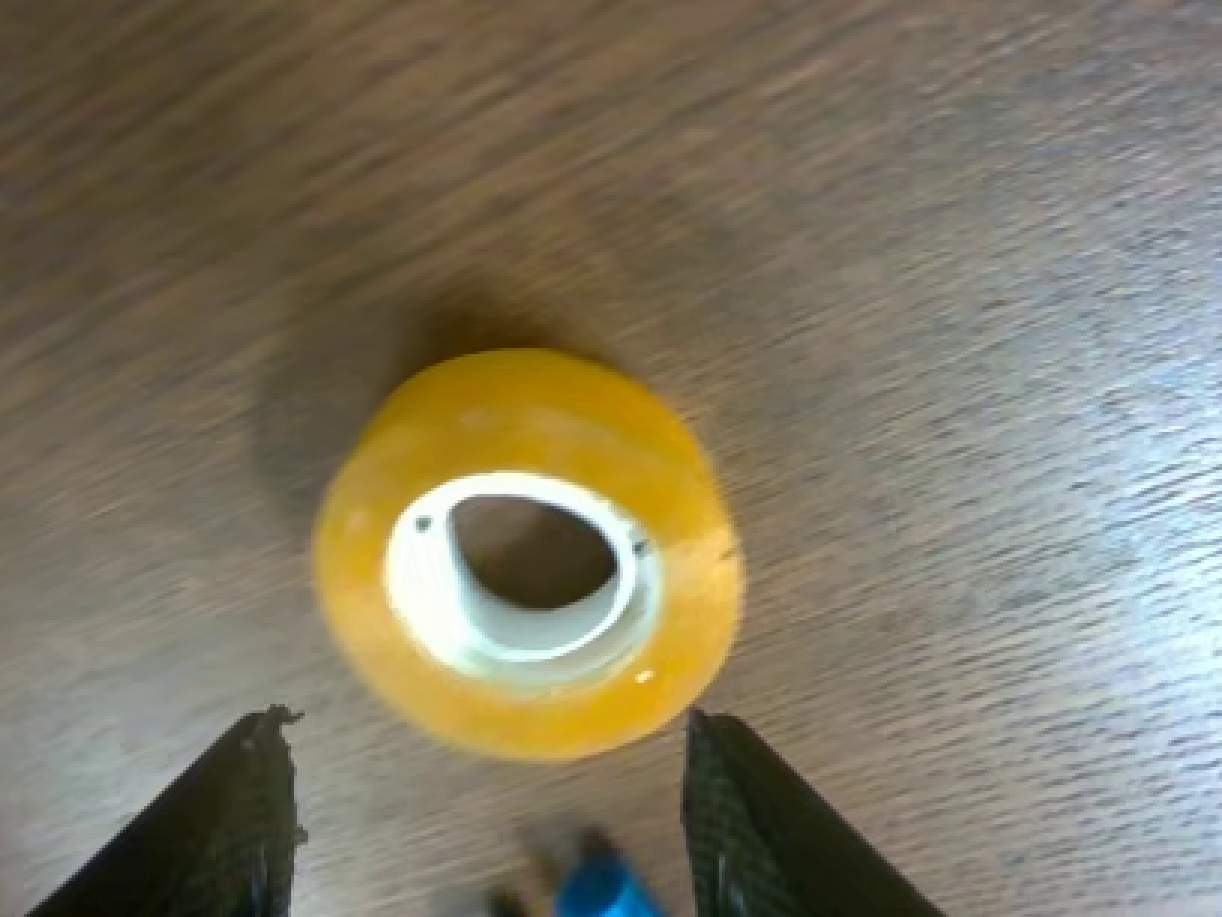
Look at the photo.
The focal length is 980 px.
[request] narrower than 31 mm, the yellow tape roll?
[reply] No
